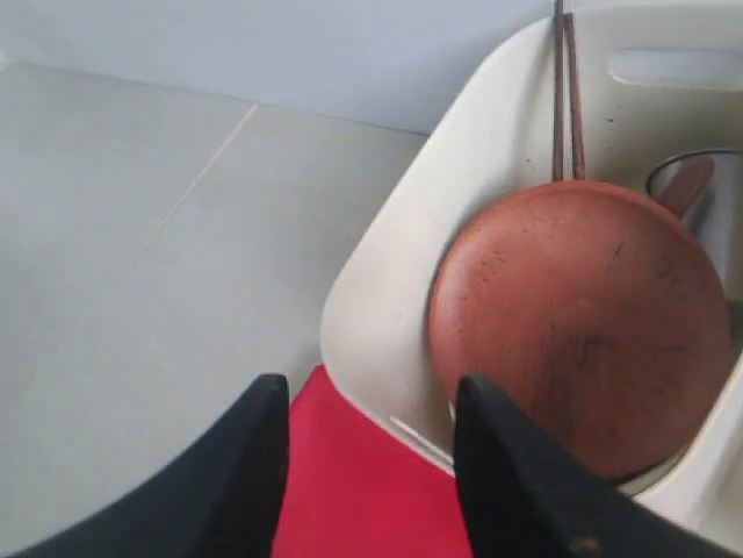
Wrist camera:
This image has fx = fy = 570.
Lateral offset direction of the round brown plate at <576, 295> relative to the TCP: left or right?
I'd say right.
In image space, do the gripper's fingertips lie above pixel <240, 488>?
Yes.
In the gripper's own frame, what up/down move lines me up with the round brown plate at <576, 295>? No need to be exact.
It's 0.05 meters down in the gripper's frame.
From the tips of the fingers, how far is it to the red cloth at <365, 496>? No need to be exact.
The gap is 0.28 meters.
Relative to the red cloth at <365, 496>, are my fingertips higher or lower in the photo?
In the photo, the fingertips appear higher than the red cloth at <365, 496>.
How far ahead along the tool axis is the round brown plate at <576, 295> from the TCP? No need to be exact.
Around 0.17 meters forward.
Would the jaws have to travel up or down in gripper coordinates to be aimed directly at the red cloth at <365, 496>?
It's down.
